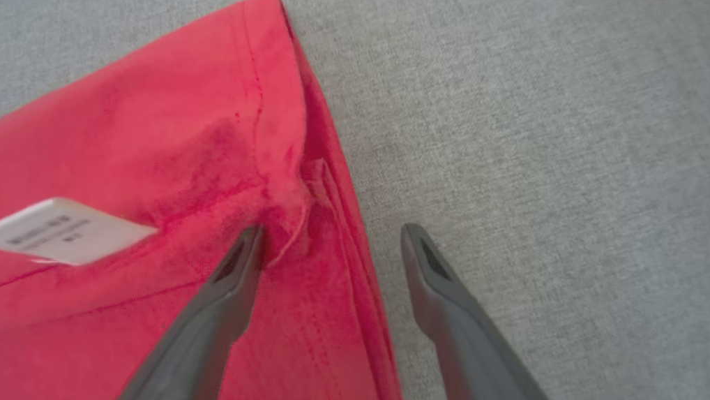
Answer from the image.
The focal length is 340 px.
Checking: how far is point [79, 364] from my camera right now, in cm?

11.8 cm

At what distance from the camera does point [400, 266] appear, in cm?

11.1 cm

Tell me if point [507, 80] is nearer to the camera than 18 cm.

Yep

depth of point [439, 243]
In cm, please.

11.1 cm

